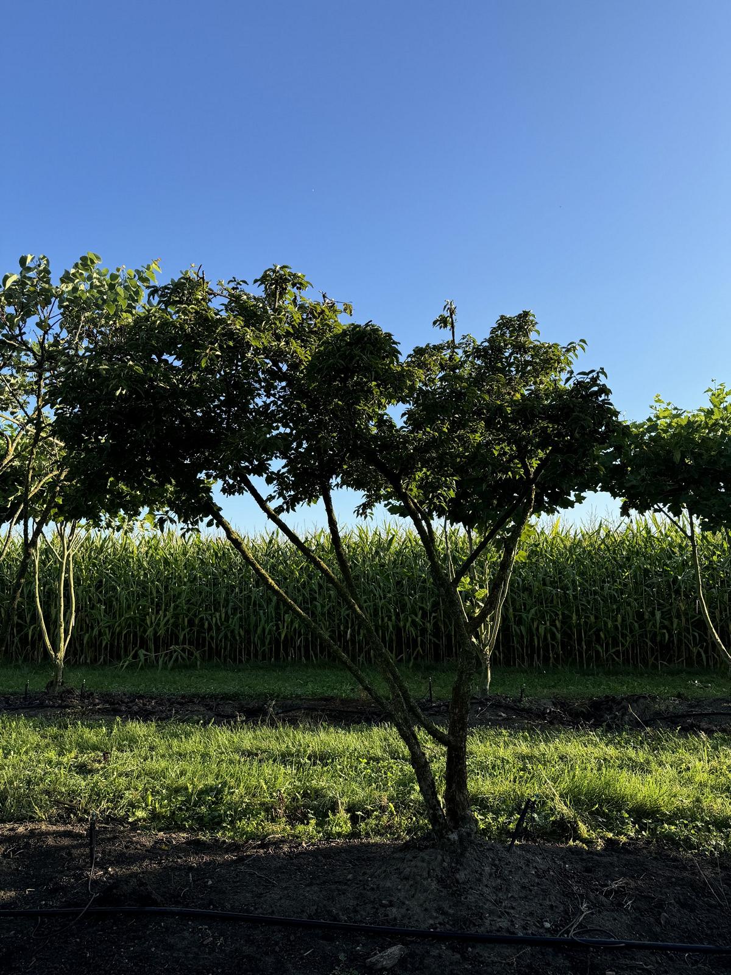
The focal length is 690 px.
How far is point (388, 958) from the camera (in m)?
2.811
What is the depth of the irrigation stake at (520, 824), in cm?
359.4
